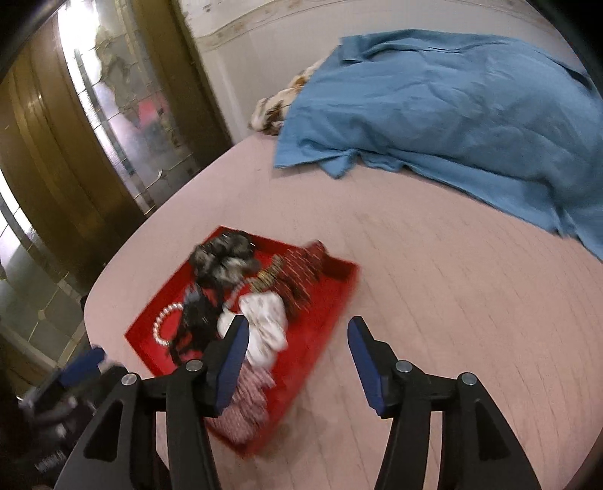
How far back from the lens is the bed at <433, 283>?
0.253m

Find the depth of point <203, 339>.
0.225m

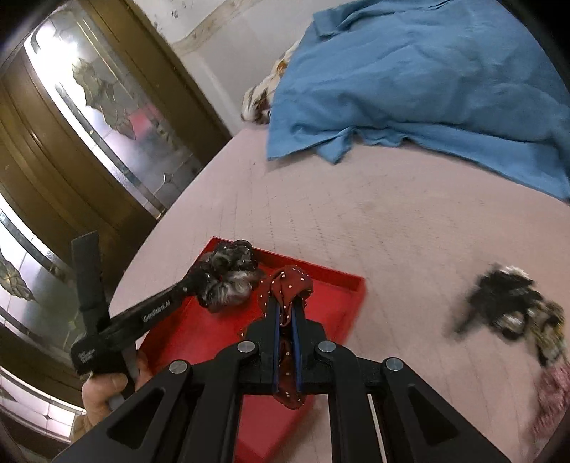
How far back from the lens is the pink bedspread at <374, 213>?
0.278m

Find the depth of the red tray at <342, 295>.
0.228m

